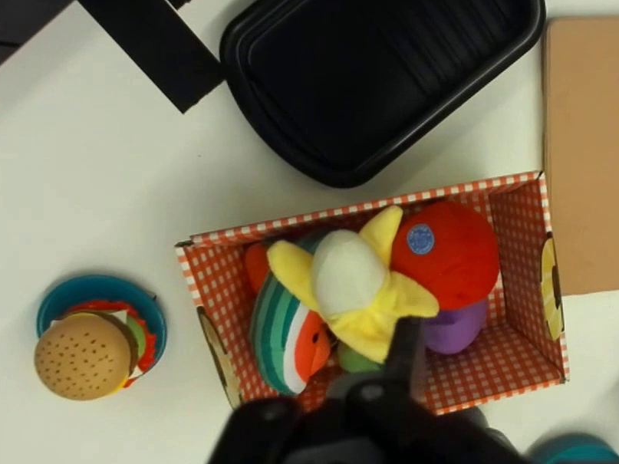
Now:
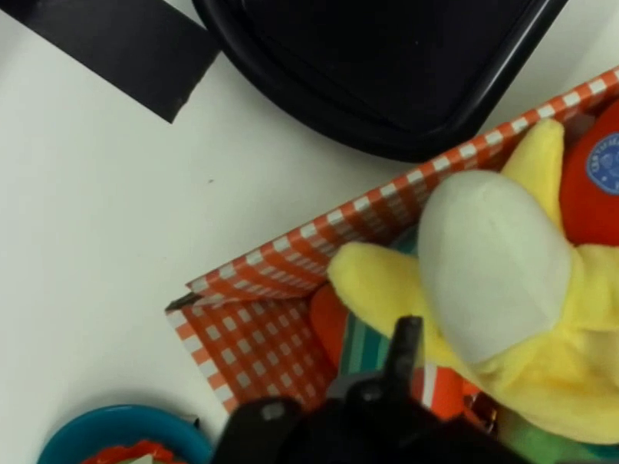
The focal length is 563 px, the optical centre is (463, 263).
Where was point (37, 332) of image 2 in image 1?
[60, 217]
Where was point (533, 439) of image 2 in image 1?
[354, 356]
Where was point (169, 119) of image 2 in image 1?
[182, 111]
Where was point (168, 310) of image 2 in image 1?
[175, 246]
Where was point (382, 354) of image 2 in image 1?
[283, 298]
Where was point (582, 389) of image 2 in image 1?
[374, 337]
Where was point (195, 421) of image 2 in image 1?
[154, 296]
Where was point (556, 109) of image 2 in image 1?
[402, 200]
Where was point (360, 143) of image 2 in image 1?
[300, 167]
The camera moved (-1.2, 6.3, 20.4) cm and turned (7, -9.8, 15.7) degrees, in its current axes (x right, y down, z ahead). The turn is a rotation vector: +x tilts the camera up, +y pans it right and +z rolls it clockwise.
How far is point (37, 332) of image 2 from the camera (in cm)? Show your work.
Same point in image 1: (60, 217)
Lens distortion: small
Without the rotation = (60, 217) rotated by (-7, 9.8, -15.7) degrees = (199, 375)
Shift in x = 199 - 37 = 162 px
Pixels from centre = 199 - 463 = -264 px
Depth = (focal length × move right - pixels from centre × move ahead) / shift = (563 × (-1.2) - (-264) × 20.4) / 162 = (-675.6 - (-5385.6)) / 162 = 4710 / 162 = 29.1 cm
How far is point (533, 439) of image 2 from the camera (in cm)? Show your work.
Same point in image 1: (354, 356)
Lens distortion: small
Without the rotation = (354, 356) rotated by (-7, 9.8, -15.7) degrees = (488, 439)
Shift in x = 488 - 533 = -45 px
Pixels from centre = 488 - 463 = 25 px
Depth = (focal length × move right - pixels from centre × move ahead) / shift = (563 × (-1.2) - 25 × 20.4) / (-45) = (-675.6 - 510) / (-45) = -1185.6 / (-45) = 26.3 cm
